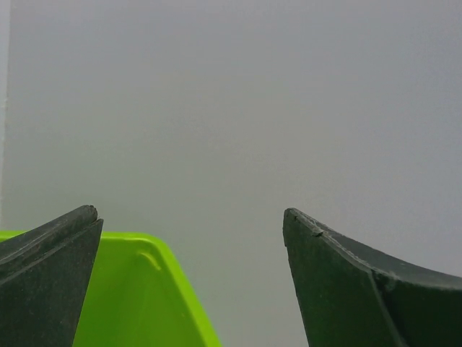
how far is the hand from the tall lime-green plastic bin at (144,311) at the finger tips
(A) 116 mm
(B) 203 mm
(C) 355 mm
C

